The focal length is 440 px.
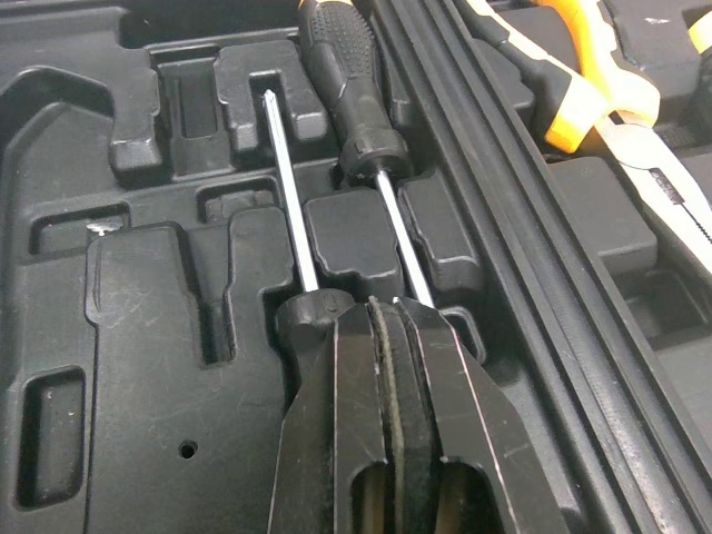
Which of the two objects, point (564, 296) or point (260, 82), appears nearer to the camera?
point (564, 296)

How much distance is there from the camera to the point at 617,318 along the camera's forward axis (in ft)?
0.310

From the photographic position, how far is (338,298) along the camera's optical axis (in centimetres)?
10.2

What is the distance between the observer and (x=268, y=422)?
93 mm

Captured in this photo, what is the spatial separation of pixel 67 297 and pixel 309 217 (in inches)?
2.48

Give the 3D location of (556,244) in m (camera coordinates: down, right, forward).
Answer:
(-0.006, 0.047, 0.103)

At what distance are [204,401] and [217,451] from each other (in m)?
0.011

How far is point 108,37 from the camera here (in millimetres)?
143

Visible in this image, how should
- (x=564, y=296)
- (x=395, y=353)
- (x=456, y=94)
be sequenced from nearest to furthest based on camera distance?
(x=395, y=353)
(x=564, y=296)
(x=456, y=94)

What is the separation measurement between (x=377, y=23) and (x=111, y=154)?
9.5cm

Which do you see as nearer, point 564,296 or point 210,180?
point 564,296

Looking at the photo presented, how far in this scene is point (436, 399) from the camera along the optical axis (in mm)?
64

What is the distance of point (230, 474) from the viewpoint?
8.9 centimetres

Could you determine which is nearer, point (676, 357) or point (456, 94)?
point (676, 357)

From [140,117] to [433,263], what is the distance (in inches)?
3.76

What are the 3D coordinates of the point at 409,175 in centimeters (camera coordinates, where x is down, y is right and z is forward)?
(-2.7, 1.5, 12.6)

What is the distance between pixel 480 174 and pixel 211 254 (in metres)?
0.073

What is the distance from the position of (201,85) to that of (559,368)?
14.1 centimetres

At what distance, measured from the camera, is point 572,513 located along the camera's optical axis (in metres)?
0.085

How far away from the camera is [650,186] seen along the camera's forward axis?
119 mm

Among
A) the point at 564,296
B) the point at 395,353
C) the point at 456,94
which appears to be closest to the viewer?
the point at 395,353

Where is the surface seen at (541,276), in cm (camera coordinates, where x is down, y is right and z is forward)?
(0.2, 4.3, 10.1)

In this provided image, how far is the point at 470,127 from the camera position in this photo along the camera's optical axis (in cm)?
12.1
